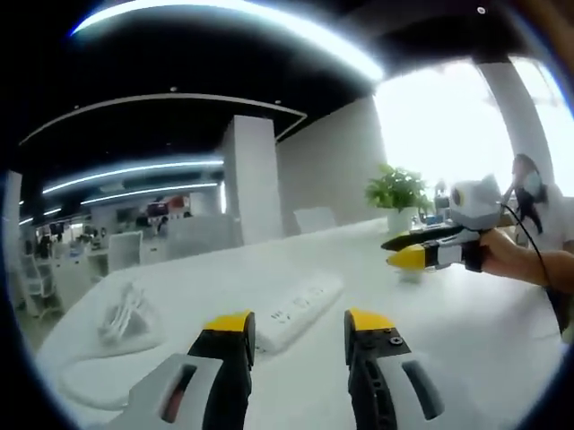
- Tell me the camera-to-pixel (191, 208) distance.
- 12.1 feet.
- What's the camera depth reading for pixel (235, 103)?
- 7.7 feet.
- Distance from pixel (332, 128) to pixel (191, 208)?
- 10.6 feet.
